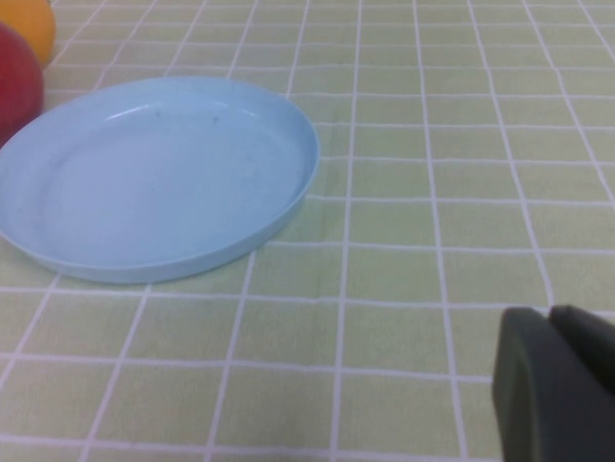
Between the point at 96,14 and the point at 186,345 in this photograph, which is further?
the point at 96,14

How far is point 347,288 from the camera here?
0.32 m

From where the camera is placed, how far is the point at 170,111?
0.46 m

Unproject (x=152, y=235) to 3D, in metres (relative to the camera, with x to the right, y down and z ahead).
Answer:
(-0.088, 0.002, 0.354)

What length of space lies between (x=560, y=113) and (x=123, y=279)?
12.71 inches

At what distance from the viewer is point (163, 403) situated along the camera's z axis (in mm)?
271

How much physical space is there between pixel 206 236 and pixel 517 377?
0.26 metres

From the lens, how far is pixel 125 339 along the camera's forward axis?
0.984 ft

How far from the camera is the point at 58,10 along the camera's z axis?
0.65m

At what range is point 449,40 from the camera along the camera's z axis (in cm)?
55.4

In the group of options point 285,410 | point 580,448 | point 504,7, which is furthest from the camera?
point 504,7

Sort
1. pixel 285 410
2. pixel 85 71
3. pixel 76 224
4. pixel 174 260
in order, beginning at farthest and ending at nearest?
pixel 85 71 > pixel 76 224 > pixel 174 260 > pixel 285 410

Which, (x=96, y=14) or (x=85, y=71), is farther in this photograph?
(x=96, y=14)

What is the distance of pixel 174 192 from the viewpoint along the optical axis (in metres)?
0.39

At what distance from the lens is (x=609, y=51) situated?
0.53 metres

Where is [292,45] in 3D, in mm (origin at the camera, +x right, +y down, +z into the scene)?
(-13, -164, 560)

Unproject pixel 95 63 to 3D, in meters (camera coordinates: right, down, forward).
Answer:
(-0.183, -0.145, 0.548)

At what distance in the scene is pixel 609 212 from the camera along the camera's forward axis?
1.186 ft

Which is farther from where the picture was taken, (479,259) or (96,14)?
(96,14)

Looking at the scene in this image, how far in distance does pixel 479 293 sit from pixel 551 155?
0.468 feet

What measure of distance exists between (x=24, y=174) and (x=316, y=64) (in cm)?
25.1

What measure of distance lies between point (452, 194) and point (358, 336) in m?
0.13

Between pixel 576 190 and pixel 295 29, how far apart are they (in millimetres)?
318
